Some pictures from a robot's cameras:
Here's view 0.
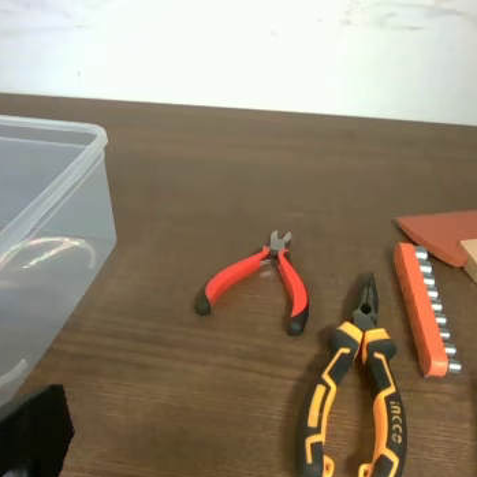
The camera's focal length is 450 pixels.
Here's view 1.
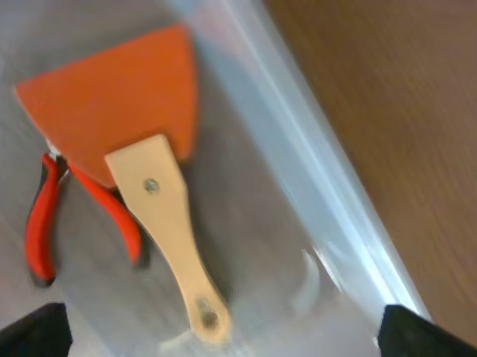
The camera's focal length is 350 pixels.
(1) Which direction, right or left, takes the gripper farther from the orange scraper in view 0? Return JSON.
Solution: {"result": "left"}
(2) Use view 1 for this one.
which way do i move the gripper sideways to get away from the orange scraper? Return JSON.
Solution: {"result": "right"}
